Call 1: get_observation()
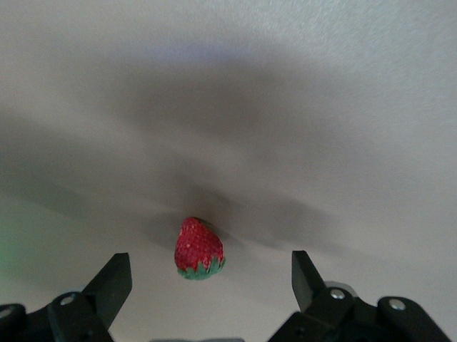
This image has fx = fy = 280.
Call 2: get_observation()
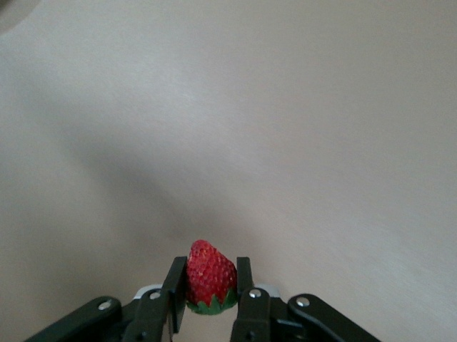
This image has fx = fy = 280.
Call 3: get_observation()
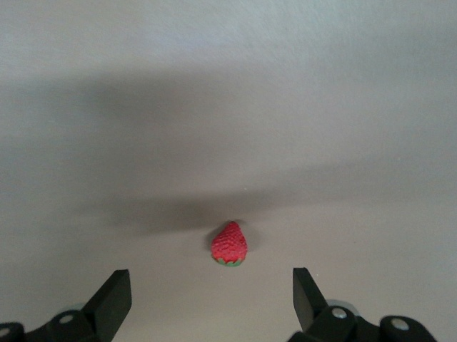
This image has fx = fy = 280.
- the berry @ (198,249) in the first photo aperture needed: 2.9 cm
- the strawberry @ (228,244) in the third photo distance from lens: 23.8 cm
